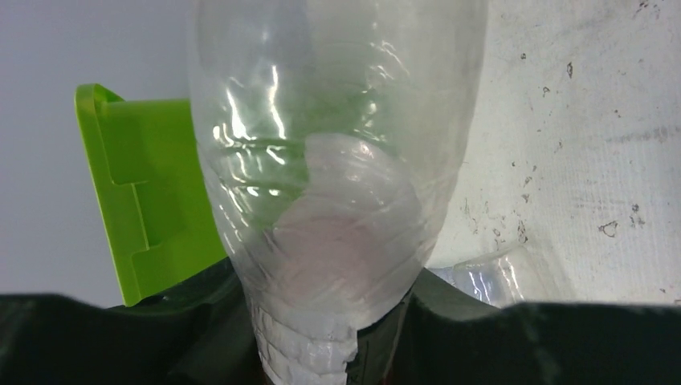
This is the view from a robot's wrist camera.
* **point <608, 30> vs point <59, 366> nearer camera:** point <59, 366>
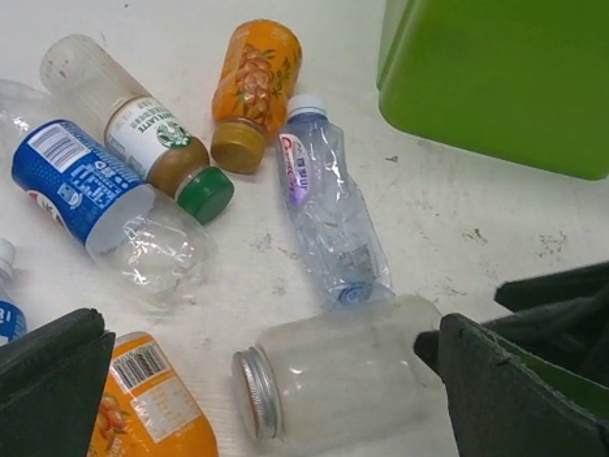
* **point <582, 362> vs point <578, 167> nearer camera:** point <582, 362>
